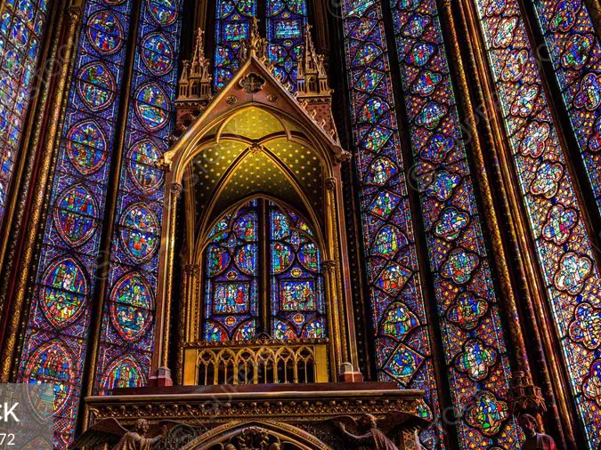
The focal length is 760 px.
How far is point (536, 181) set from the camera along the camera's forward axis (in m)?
10.3

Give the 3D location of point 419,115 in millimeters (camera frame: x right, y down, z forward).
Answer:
(1995, -1848, 12862)

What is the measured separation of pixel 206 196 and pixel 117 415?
13.0 feet

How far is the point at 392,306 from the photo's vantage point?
11.6 meters

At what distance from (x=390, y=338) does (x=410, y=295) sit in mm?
725

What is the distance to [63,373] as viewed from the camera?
427 inches

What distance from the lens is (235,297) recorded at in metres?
12.2

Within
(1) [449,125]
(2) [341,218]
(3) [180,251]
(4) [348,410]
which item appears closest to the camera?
(4) [348,410]

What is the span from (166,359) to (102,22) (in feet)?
29.0

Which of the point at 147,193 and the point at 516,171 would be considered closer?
the point at 516,171

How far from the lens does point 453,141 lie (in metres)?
12.1

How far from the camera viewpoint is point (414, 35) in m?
13.7

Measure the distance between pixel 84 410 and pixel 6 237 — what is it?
2.87 meters

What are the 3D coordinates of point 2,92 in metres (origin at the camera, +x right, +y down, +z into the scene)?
(-4.87, -2.16, 12.03)

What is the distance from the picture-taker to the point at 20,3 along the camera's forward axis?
12991mm

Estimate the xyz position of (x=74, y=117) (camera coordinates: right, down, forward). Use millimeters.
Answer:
(-3956, -1878, 12990)

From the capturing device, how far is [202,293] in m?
11.9

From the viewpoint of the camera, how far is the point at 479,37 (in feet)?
40.0

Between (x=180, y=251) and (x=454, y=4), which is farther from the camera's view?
(x=454, y=4)

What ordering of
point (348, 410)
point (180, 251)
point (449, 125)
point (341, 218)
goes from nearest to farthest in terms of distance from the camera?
1. point (348, 410)
2. point (341, 218)
3. point (180, 251)
4. point (449, 125)

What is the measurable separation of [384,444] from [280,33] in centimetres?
1044

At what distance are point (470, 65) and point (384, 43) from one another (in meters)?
2.73
